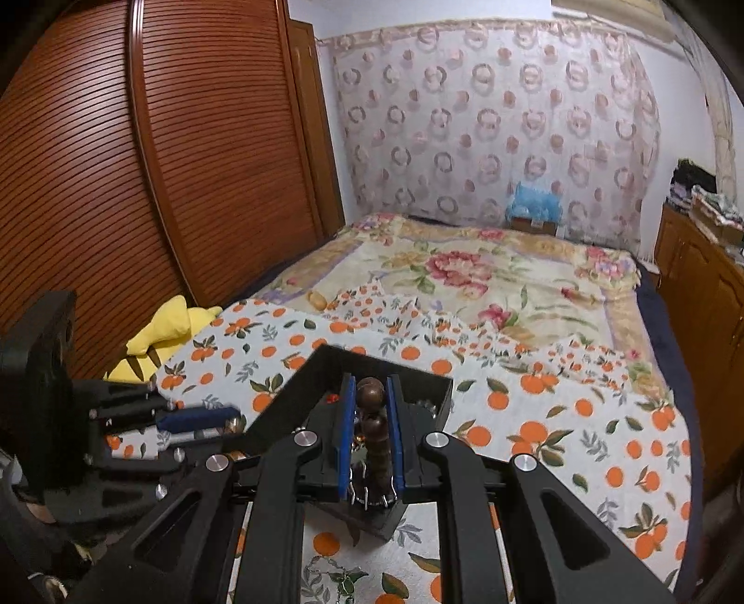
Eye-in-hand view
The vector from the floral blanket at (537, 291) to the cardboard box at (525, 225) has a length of 92.1 centimetres.
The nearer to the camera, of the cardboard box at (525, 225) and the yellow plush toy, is the yellow plush toy.
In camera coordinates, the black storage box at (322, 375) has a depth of 27.2 centimetres.
